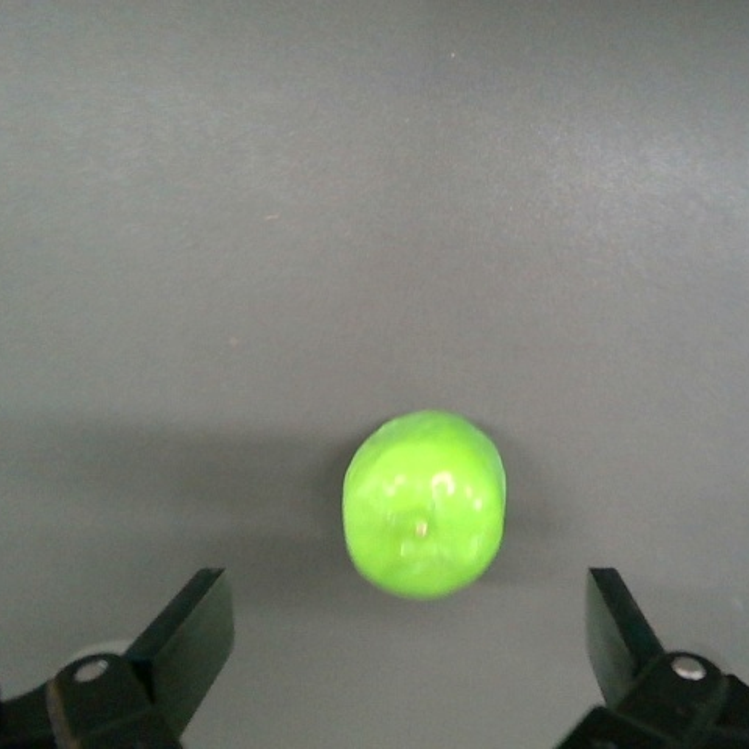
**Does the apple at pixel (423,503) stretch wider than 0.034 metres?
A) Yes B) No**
A

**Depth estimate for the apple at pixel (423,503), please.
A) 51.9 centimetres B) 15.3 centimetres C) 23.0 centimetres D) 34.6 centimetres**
C

